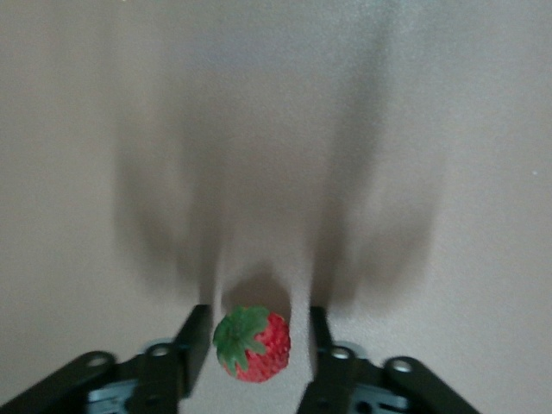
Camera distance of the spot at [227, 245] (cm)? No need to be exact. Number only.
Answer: 15
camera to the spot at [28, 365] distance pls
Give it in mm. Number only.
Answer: 178
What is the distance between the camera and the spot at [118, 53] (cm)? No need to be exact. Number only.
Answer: 14
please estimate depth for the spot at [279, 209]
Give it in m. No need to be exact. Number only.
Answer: 0.15
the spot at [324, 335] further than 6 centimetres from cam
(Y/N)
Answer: Y
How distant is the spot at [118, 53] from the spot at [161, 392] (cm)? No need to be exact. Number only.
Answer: 13
